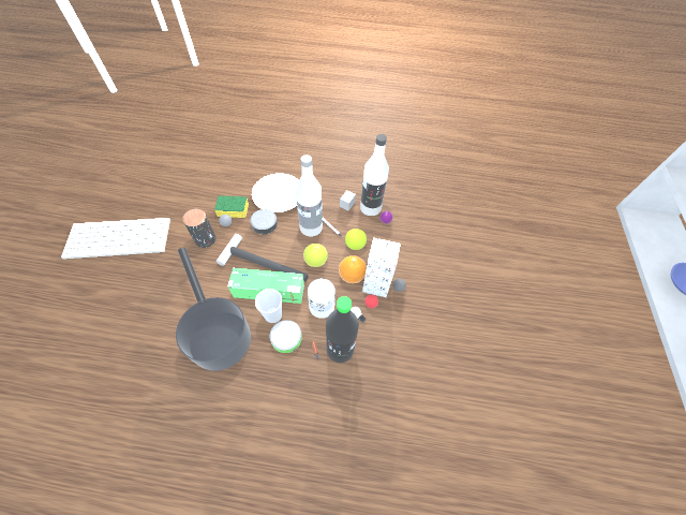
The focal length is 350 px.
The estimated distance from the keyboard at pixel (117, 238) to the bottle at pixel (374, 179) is 0.831 metres.
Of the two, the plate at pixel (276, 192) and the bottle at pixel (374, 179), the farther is the plate.
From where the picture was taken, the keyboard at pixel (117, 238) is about 1.117 metres away.
